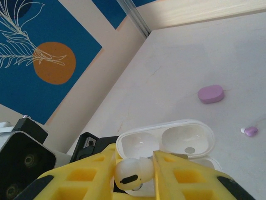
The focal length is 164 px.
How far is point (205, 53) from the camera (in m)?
0.519
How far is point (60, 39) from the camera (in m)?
0.625
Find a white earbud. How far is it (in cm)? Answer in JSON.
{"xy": [131, 174], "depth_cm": 7.4}
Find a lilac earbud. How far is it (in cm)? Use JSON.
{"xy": [250, 131], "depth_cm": 31.8}
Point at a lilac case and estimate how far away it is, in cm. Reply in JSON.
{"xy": [210, 93], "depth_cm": 40.2}
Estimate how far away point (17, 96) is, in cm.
57.2
